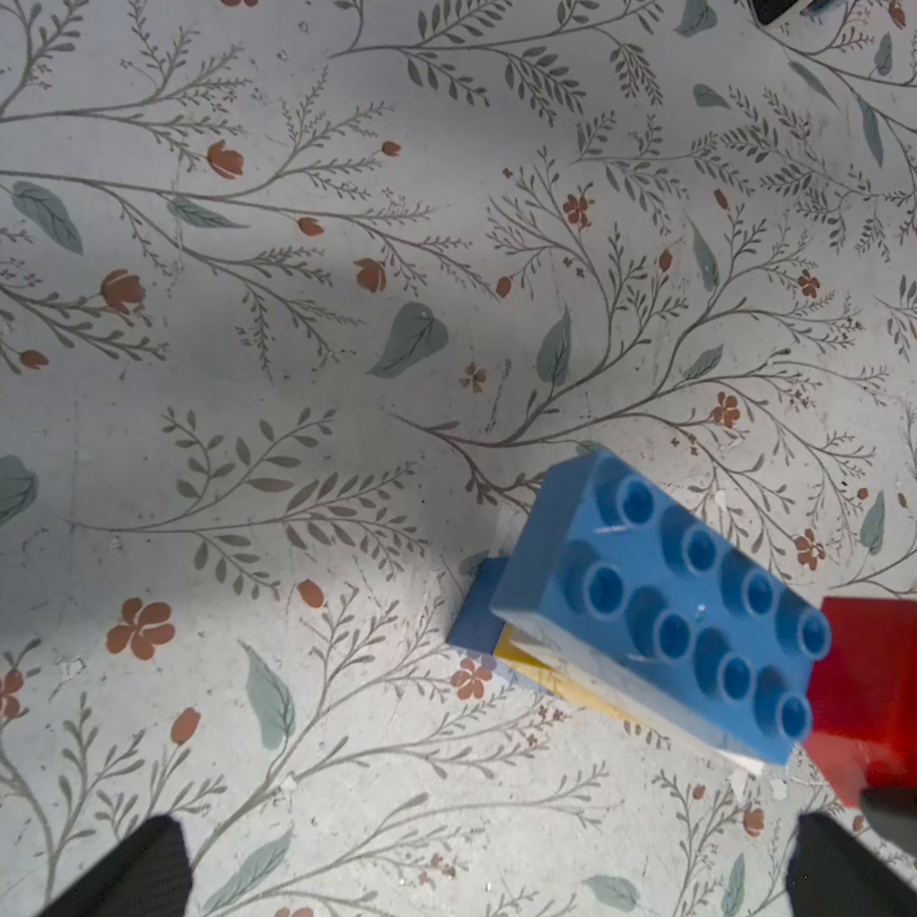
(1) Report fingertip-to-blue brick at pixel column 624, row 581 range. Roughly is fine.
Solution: 2 in
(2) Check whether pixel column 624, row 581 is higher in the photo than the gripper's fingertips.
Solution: yes
